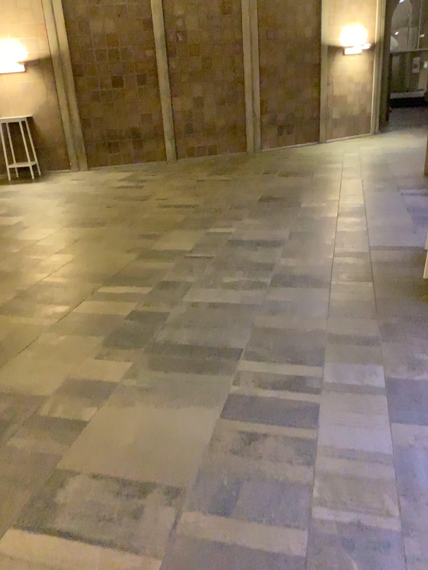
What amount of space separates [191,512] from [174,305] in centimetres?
185

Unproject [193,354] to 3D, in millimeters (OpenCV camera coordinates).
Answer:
(-112, 444, 2791)

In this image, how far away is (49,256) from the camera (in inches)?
185

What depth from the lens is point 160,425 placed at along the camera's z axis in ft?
7.19

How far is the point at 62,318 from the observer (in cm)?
334

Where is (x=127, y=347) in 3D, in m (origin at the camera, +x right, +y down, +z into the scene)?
(-0.53, 0.42, 2.91)

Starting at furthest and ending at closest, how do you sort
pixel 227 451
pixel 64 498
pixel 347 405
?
pixel 347 405, pixel 227 451, pixel 64 498

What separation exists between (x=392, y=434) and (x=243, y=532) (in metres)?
0.81

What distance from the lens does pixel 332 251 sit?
4258mm

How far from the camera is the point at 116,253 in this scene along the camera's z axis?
182 inches

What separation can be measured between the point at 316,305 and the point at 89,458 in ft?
6.10

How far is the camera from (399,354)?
2648 mm

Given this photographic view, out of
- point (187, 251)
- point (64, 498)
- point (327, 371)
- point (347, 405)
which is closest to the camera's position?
point (64, 498)

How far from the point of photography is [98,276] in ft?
13.4

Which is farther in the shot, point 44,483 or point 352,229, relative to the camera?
point 352,229

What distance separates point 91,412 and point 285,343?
1177 mm

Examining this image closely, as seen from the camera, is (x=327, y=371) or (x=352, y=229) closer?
(x=327, y=371)

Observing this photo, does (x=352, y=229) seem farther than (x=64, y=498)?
Yes

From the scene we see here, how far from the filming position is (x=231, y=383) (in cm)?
248

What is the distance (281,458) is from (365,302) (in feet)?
5.36

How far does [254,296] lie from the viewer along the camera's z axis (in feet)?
11.4

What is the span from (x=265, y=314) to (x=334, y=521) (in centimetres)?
167

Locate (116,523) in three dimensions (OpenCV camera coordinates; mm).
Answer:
(-347, 874, 1693)
